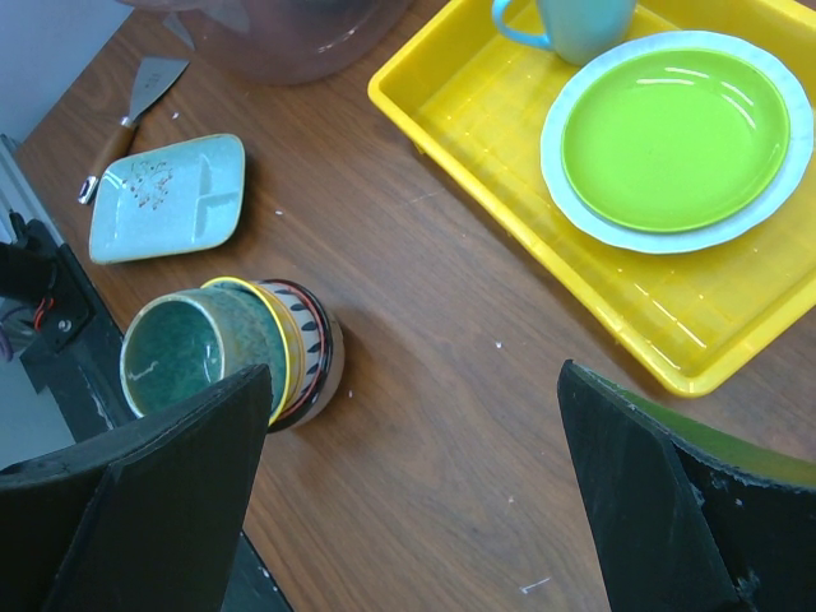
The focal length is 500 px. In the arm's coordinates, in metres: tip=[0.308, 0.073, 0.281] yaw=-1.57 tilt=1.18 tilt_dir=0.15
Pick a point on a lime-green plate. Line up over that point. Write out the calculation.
Lime-green plate: pixel (678, 134)
Going straight down, the gripper lands at: (531, 425)
Offset right in the picture ≈ 0.126 m
Offset up in the picture ≈ 0.209 m
Picture right, in the arm's axes = (cos(yaw), sin(yaw)) = (cos(-1.57), sin(-1.57)) = (0.001, -1.000)
Picture up, in the arm's axes = (-sin(yaw), cos(yaw)) = (1.000, 0.001)
Move = offset right × picture right + offset up × picture up = 0.126 × (0.001, -1.000) + 0.209 × (1.000, 0.001) = (0.209, -0.126) m
Target = tip + move = (0.308, 0.073) + (0.209, -0.126) = (0.517, -0.053) m
Distance to move = √(0.209² + (-0.126)²) = 0.244 m
Already lined up (within 0.02 m)? 0.244 ≥ 0.02, so no
